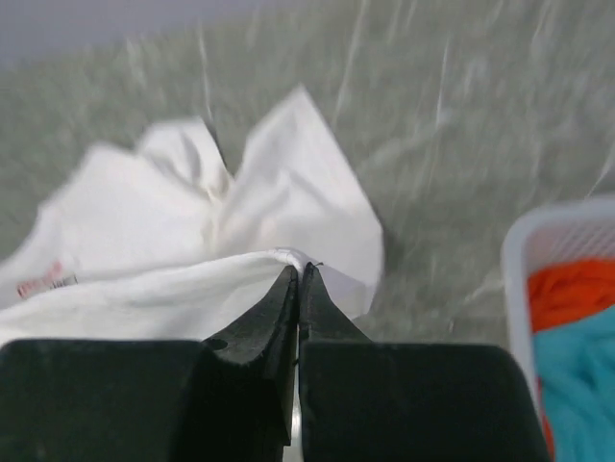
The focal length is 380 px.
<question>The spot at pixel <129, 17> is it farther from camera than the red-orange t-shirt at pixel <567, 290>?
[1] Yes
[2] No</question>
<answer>1</answer>
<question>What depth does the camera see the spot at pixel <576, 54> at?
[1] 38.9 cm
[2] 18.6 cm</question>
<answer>1</answer>
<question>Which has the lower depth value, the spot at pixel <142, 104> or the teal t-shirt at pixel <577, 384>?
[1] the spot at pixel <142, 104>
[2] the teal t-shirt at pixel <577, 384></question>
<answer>2</answer>
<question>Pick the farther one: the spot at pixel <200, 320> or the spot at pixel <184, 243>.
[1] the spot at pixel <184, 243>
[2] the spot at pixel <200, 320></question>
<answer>1</answer>
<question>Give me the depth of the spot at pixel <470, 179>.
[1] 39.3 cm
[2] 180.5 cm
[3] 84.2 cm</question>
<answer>1</answer>
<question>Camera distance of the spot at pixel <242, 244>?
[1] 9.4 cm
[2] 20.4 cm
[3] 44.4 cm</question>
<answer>3</answer>
